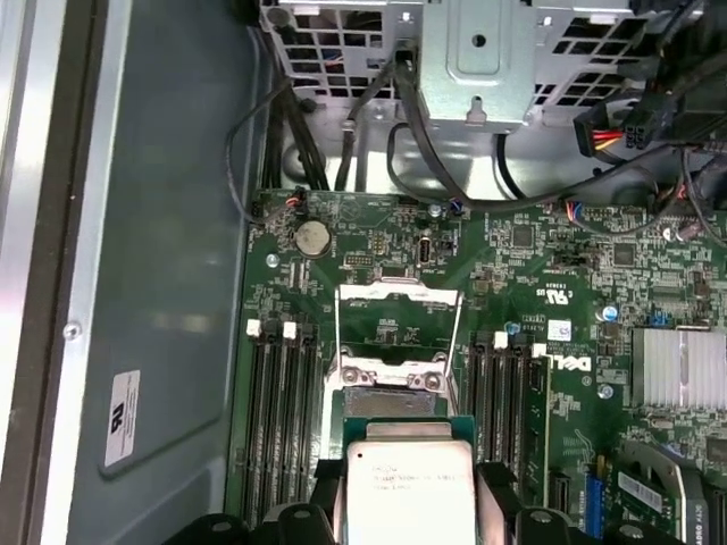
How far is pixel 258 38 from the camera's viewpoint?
270 mm

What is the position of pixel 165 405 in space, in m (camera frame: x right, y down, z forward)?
(-0.082, 0.053, 0.185)

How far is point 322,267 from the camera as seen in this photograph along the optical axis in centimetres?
26.6

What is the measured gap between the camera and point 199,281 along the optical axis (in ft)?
0.695

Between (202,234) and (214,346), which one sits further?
(214,346)

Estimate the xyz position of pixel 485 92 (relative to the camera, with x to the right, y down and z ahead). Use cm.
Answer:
(5.1, -7.8, 18.7)

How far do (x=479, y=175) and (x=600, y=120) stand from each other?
0.243 feet

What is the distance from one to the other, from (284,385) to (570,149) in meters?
0.227

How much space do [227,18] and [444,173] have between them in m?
0.137

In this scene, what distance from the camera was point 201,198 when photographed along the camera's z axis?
0.688 feet

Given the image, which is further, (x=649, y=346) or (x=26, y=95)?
(x=26, y=95)

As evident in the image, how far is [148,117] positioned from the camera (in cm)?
15.9

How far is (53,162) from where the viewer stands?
0.399 ft

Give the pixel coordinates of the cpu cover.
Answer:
(400, 293)

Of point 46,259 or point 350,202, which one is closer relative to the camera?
point 46,259

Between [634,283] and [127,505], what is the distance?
10.66 inches

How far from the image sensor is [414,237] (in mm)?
265

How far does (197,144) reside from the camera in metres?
0.201
